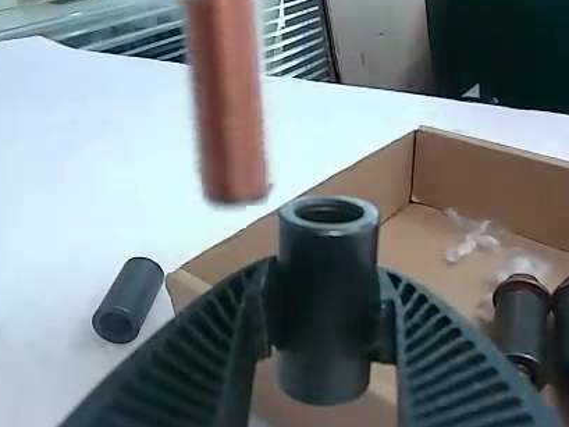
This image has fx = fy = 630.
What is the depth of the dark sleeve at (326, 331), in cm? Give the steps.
Physical size ≈ 4.3 cm
Opposite edges: (326, 196), (326, 405)
Size in the image = 405 - 196 = 209 px
Distance from the camera = focal length * physical size / size in the image = 630 * 4.3 / 209 = 13.0 cm
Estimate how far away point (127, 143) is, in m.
0.433
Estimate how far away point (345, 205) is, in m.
0.135
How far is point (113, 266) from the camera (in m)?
0.291
